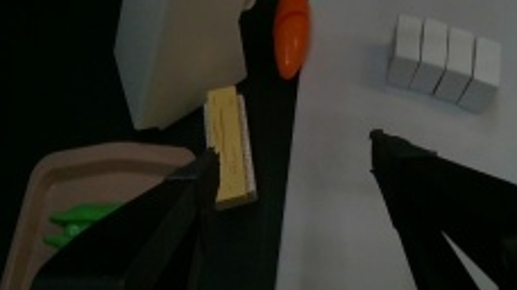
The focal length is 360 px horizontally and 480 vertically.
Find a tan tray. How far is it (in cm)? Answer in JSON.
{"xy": [98, 177], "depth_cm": 30.1}
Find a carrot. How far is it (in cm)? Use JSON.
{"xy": [295, 26], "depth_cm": 32.7}
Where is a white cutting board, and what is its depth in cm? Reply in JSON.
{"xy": [397, 121], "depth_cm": 32.0}
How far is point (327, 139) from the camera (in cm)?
31.4
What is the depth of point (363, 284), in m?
0.27
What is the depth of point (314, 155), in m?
0.31
